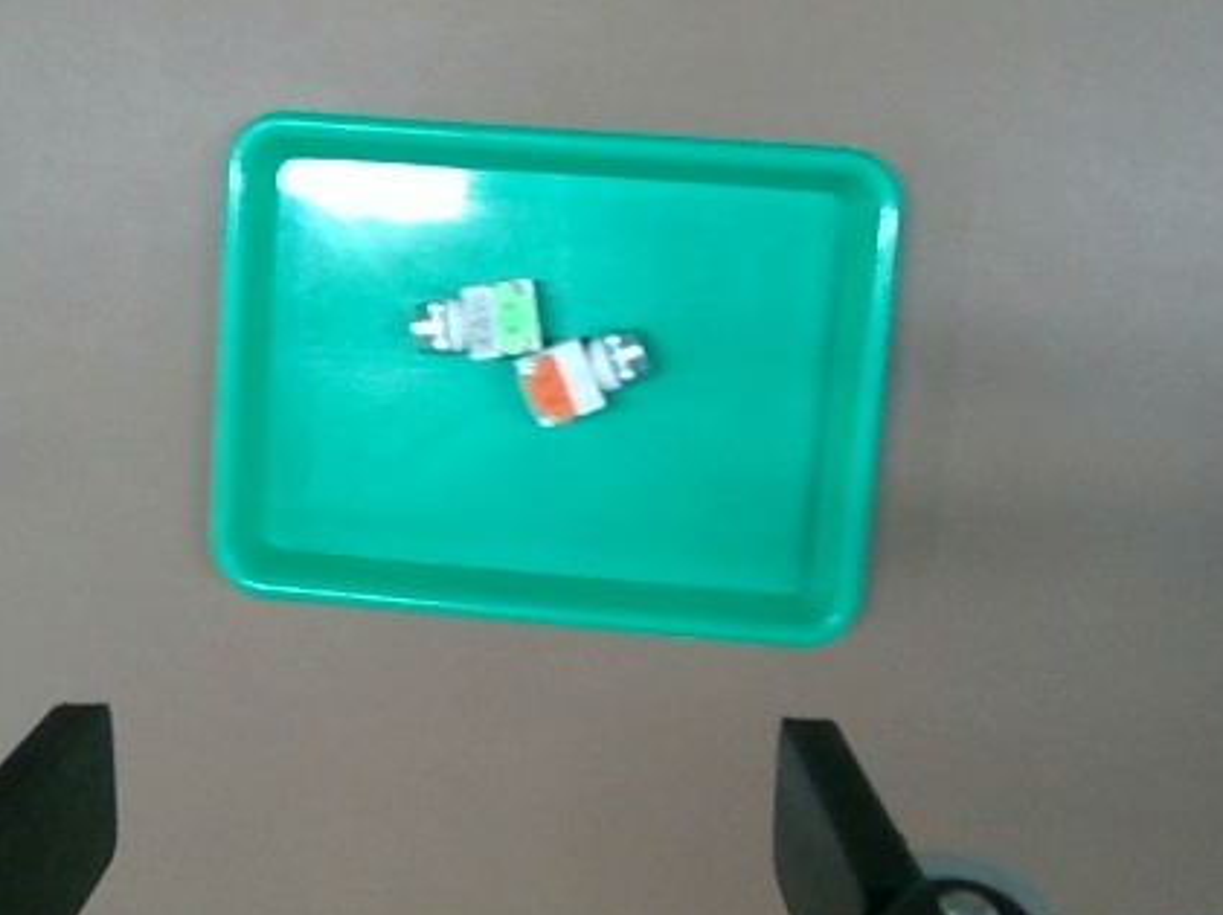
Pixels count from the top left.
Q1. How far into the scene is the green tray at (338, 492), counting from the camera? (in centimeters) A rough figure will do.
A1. 61 cm.

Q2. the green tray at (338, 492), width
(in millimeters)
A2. 340 mm.

